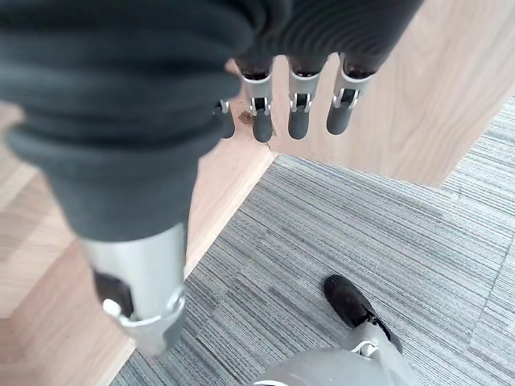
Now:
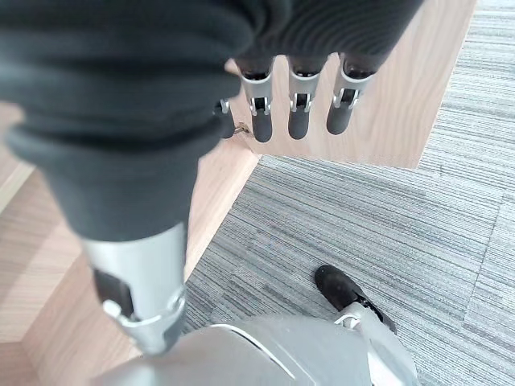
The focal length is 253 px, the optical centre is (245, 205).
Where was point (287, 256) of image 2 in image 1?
[297, 260]
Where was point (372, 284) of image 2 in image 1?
[381, 298]
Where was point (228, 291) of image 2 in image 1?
[233, 289]
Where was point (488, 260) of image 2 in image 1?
[498, 287]
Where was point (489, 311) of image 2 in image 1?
[494, 337]
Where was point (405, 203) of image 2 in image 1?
[422, 221]
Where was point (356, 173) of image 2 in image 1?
[374, 184]
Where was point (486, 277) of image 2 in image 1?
[494, 304]
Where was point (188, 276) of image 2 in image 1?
[191, 270]
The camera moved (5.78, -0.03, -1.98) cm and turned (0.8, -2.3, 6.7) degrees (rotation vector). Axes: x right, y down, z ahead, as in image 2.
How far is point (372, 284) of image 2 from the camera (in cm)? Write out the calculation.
Same point in image 1: (381, 298)
Lens distortion: small
Without the rotation = (381, 298) rotated by (-0.8, 2.3, -6.7) degrees = (406, 287)
Disparity in x = 406 - 372 = 34 px
Pixels from centre = 406 - 245 = 161 px
Depth = (focal length · move right - pixels from centre · move ahead) / disparity = (253 · 5.78 - 161 · (-1.98)) / 34 = (1462.34 - (-318.78)) / 34 = 1781.12 / 34 = 52.4 cm
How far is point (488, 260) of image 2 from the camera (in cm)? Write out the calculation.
Same point in image 1: (498, 287)
Lens distortion: small
Without the rotation = (498, 287) rotated by (-0.8, 2.3, -6.7) degrees = (529, 262)
Disparity in x = 529 - 488 = 41 px
Pixels from centre = 529 - 245 = 284 px
Depth = (focal length · move right - pixels from centre · move ahead) / disparity = (253 · 5.78 - 284 · (-1.98)) / 41 = (1462.34 - (-562.32)) / 41 = 2024.66 / 41 = 49.4 cm
